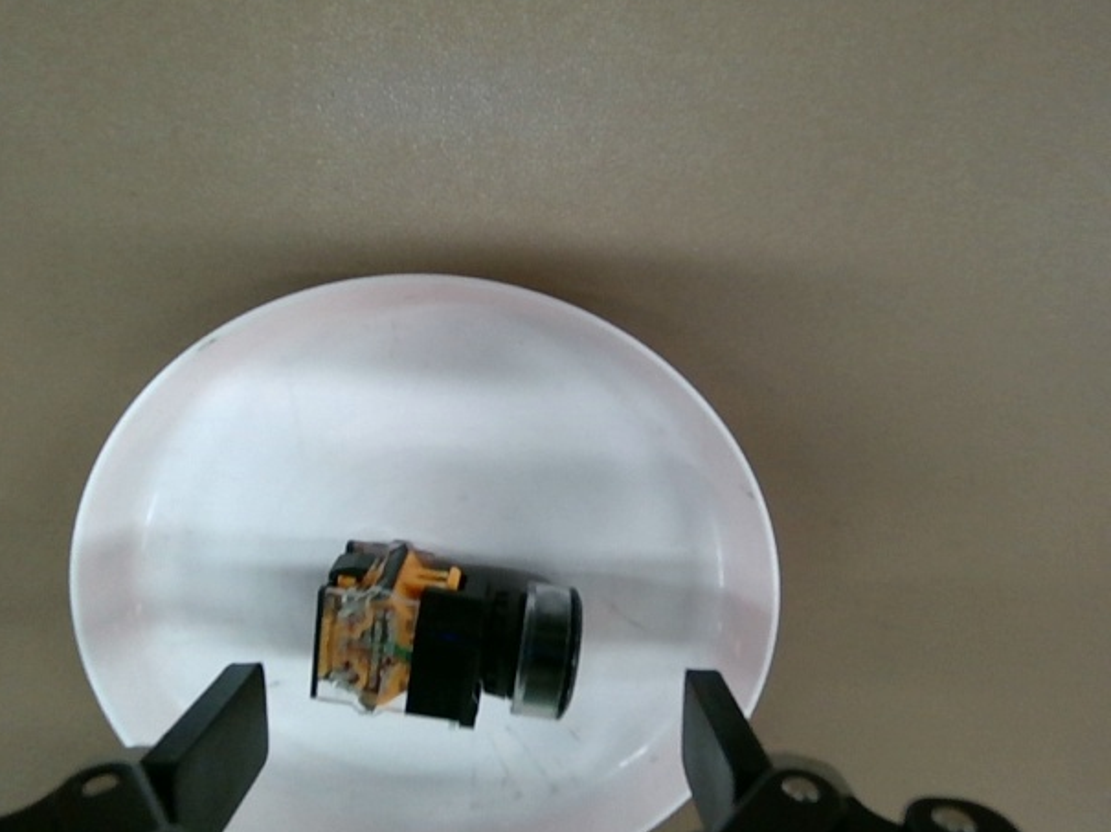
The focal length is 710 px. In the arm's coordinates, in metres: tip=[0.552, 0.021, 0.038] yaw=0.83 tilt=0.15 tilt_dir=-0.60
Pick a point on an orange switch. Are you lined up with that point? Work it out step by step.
Orange switch: at (439, 632)
Spot straight below the gripper: (482, 651)
Error right in the picture ≈ -0.010 m
Error up in the picture ≈ 0.005 m
Picture right, in the arm's axes = (cos(yaw), sin(yaw)) = (cos(0.83), sin(0.83)) = (0.675, 0.738)
Picture up, in the arm's axes = (-sin(yaw), cos(yaw)) = (-0.738, 0.675)
Move = error right × picture right + error up × picture up = -0.010 × (0.675, 0.738) + 0.005 × (-0.738, 0.675) = (-0.010, -0.004) m
Target = tip + move = (0.552, 0.021) + (-0.010, -0.004) = (0.542, 0.017) m
Distance to move = √((-0.010)² + (-0.004)²) = 0.011 m
Lined up (within 0.02 m)? 0.011 < 0.02, so yes
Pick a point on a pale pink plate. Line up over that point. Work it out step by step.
Pale pink plate: at (425, 404)
Spot straight below the gripper: (482, 651)
Error right in the picture ≈ -0.014 m
Error up in the picture ≈ 0.057 m
Picture right, in the arm's axes = (cos(yaw), sin(yaw)) = (cos(0.83), sin(0.83)) = (0.675, 0.738)
Picture up, in the arm's axes = (-sin(yaw), cos(yaw)) = (-0.738, 0.675)
Move = error right × picture right + error up × picture up = -0.014 × (0.675, 0.738) + 0.057 × (-0.738, 0.675) = (-0.052, 0.028) m
Target = tip + move = (0.552, 0.021) + (-0.052, 0.028) = (0.500, 0.049) m
Distance to move = √((-0.052)² + 0.028²) = 0.059 m
Already lined up (within 0.02 m)? 0.059 ≥ 0.02, so no
